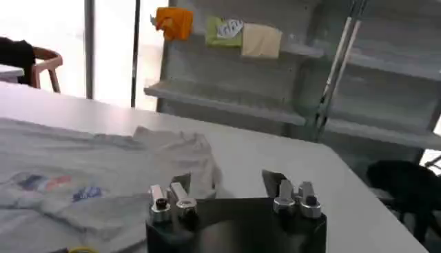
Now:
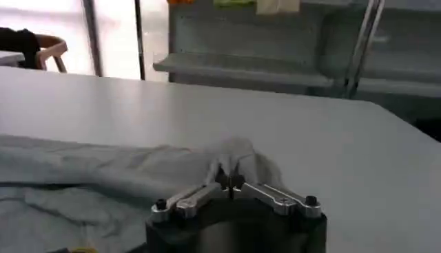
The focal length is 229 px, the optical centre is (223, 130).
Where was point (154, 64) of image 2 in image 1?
[145, 89]
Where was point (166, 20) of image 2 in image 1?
[161, 49]
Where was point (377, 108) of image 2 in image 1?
[329, 151]
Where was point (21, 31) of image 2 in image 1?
[19, 43]
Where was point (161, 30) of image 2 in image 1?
[155, 57]
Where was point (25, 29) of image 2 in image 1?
[24, 41]
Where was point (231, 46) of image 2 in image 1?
[218, 78]
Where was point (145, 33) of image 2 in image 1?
[140, 58]
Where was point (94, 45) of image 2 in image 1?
[89, 63]
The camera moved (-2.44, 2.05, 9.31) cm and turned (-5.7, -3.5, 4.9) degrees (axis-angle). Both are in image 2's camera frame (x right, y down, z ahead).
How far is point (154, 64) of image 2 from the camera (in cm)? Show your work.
Match in image 1: (145, 89)
Lens distortion: small
With the camera's turn undone = (145, 89) rotated by (5.7, 3.5, -4.9) degrees = (155, 72)
Shift in y = 72 − 64 = 8 px, too small to triangulate
Estimated depth ≈ 117.2 cm
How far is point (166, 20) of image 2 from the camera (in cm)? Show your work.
Match in image 1: (161, 49)
Lens distortion: small
With the camera's turn undone = (161, 49) rotated by (5.7, 3.5, -4.9) degrees = (166, 29)
Shift in y = 29 − 20 = 9 px, too small to triangulate
Estimated depth ≈ 159.0 cm
